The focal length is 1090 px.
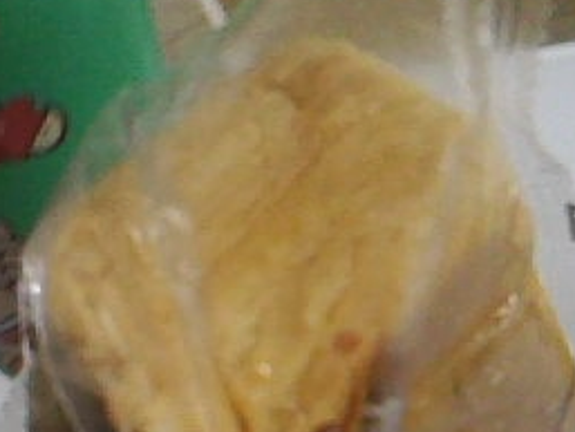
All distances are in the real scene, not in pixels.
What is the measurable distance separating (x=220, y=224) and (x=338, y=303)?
0.051ft

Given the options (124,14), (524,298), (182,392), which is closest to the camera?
(182,392)

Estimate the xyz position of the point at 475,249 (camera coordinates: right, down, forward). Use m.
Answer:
(0.022, 0.004, 0.126)

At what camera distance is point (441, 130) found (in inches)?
4.82

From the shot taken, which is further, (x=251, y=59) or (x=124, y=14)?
(x=124, y=14)

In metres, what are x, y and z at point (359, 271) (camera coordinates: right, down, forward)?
(0.007, 0.005, 0.106)

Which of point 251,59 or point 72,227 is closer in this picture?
point 72,227

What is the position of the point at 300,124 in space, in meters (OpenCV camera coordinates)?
(0.001, -0.010, 0.124)

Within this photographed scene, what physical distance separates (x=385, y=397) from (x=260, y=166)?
0.032 m

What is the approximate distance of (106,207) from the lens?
0.362 ft

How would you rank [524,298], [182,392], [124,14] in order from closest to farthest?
1. [182,392]
2. [524,298]
3. [124,14]

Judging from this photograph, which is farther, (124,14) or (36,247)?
(124,14)

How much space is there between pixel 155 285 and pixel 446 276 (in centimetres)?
3.5

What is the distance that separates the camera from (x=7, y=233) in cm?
24.2

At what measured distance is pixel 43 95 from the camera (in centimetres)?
21.8

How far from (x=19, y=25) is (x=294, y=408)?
0.135m

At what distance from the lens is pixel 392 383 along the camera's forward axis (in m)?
0.099

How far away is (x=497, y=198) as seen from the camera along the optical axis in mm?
128

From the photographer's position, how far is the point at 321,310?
10.3 cm

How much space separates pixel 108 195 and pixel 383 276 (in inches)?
1.16

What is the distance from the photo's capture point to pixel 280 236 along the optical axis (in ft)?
0.361

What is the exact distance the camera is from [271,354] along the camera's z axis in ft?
0.323

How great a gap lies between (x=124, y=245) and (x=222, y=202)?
0.012m
